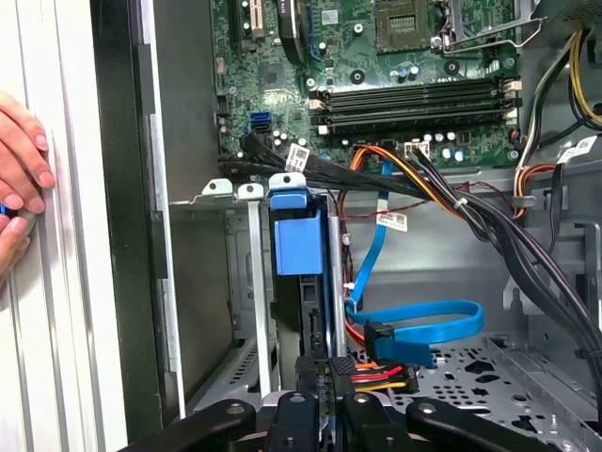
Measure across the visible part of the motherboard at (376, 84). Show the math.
Physical span: about 24.0 cm
Endpoints: (216, 84), (519, 84)
Span in pixels = 519 - 216 = 303 px
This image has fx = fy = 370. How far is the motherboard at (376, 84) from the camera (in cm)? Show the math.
Distance from the camera = focal length * physical span / span in pixels = 370 * 24.0 / 303 = 29.3 cm
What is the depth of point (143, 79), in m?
0.170
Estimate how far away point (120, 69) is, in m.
0.166
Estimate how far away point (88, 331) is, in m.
0.368
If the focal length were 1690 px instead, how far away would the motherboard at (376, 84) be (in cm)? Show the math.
Distance from the camera = focal length * physical span / span in pixels = 1690 * 24.0 / 303 = 133.9 cm
